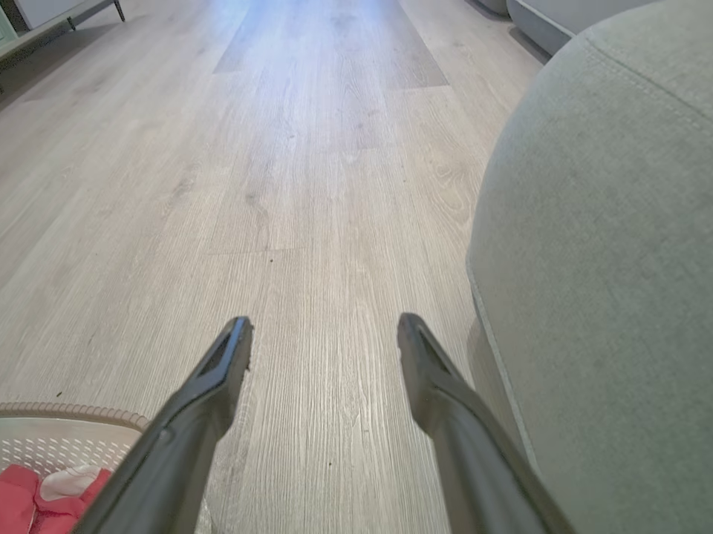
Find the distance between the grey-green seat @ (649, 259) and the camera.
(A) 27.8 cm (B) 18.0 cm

(B)

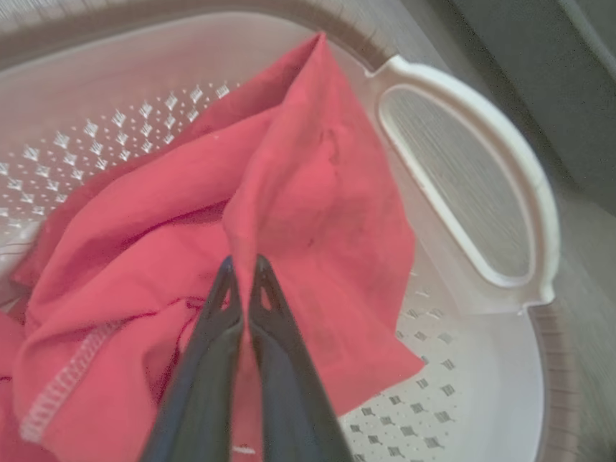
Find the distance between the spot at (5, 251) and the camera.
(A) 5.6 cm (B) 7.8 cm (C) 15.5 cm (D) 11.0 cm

(C)

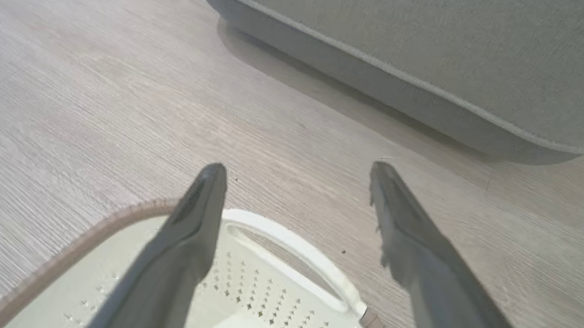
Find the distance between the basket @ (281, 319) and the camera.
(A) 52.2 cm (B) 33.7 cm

(B)

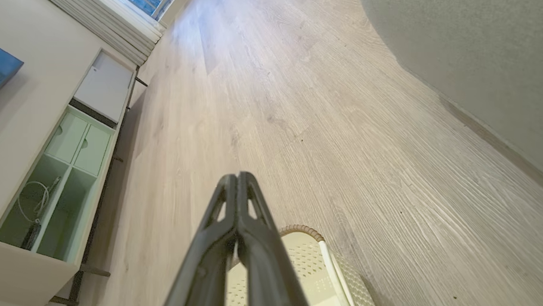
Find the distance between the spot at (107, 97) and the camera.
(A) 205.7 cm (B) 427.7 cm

(A)

